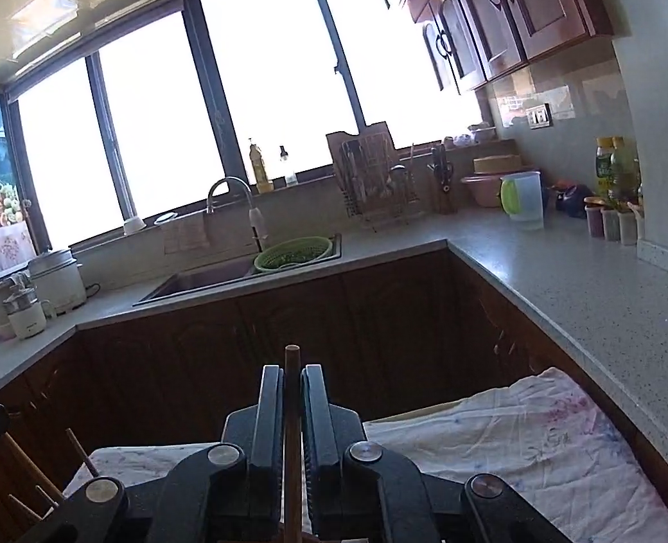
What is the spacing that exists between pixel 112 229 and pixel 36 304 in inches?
28.62

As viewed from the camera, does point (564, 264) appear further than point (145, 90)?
No

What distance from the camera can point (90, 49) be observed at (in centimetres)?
165.9

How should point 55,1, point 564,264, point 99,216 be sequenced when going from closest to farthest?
point 564,264, point 55,1, point 99,216

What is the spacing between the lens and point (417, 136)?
1.82 m

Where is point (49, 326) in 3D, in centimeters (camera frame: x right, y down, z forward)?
(-122.5, 24.0, 138.2)

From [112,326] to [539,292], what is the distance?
138.2cm

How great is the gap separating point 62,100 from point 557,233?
2.50m

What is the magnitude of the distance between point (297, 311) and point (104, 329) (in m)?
0.75

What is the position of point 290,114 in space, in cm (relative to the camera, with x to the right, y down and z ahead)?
(-20.1, -76.5, 182.1)

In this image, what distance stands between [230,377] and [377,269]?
642 mm

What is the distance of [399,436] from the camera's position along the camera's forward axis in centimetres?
47.8

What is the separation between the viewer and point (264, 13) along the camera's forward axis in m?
1.69

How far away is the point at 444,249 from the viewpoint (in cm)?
121.9

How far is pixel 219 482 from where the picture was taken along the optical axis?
0.229 feet

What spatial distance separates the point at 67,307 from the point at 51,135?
110.7cm

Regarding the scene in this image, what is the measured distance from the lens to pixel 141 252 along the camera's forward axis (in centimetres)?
181.4

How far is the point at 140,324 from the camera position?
130.6 cm

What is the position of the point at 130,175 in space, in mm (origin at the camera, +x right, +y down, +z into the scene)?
(-1099, -534, 1910)

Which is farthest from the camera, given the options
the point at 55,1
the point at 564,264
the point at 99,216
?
the point at 99,216

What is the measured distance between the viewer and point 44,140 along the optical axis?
1818mm

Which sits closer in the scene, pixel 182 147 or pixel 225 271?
pixel 225 271

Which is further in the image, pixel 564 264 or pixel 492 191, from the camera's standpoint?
pixel 492 191
